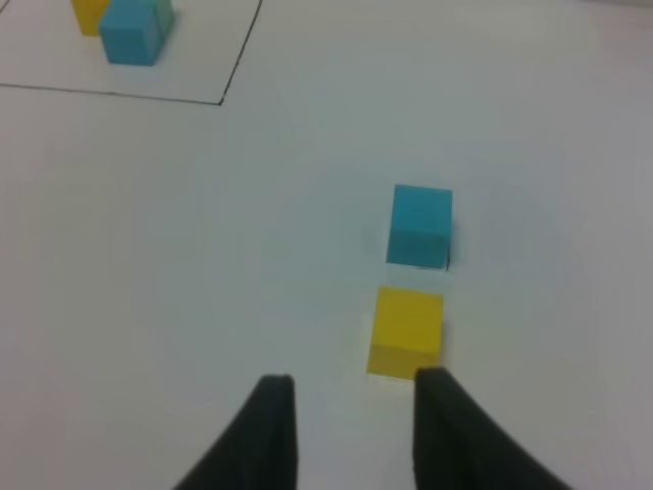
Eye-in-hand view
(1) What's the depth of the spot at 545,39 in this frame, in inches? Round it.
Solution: Approx. 24 inches.
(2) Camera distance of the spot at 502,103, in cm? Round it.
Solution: Approx. 55 centimeters.
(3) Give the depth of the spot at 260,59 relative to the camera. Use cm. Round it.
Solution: Approx. 60 centimeters.
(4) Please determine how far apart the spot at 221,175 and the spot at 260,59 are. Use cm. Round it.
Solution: Approx. 16 centimeters.
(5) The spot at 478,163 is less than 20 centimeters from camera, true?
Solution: No.
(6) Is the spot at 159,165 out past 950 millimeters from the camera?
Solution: No.
